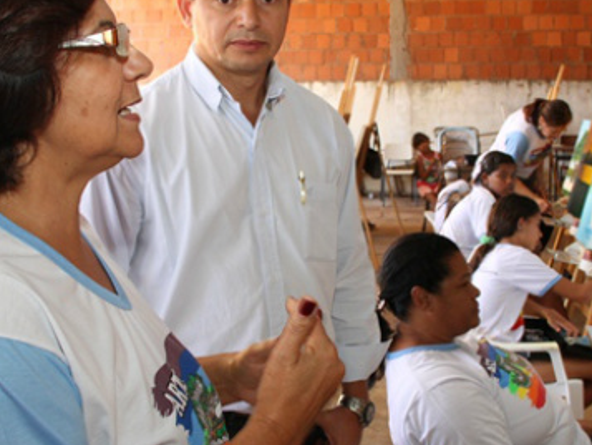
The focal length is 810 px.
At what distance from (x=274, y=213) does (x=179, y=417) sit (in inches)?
29.7

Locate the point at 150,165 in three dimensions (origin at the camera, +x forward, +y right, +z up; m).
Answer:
(1.54, -0.27, 0.11)

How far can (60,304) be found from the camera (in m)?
0.80

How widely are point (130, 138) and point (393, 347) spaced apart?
1.21 metres

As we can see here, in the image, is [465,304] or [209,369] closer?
[209,369]

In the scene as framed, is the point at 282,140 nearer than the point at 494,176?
Yes

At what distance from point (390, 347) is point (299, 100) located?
68cm

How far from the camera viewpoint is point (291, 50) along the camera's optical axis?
436 inches

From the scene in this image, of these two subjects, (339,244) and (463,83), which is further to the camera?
(463,83)

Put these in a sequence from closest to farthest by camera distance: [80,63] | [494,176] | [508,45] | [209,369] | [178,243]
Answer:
1. [80,63]
2. [209,369]
3. [178,243]
4. [494,176]
5. [508,45]

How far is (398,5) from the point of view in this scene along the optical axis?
35.4 ft

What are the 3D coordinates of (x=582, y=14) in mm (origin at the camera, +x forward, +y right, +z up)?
(10324, 3694, 2679)

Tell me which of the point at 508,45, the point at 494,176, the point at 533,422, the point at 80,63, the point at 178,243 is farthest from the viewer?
the point at 508,45

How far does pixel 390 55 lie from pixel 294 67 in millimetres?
1318

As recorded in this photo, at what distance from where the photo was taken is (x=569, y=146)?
9873 millimetres

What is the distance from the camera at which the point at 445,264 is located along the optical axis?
2.02 m

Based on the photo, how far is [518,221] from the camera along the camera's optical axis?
345 centimetres

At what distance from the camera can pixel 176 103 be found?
162 cm

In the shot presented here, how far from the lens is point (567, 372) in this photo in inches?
130

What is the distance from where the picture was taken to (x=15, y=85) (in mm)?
833

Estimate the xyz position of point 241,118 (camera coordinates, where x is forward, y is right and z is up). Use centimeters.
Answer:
(163, -11, 21)

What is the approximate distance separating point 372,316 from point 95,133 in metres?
0.98

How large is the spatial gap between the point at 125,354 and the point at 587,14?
34.9 feet
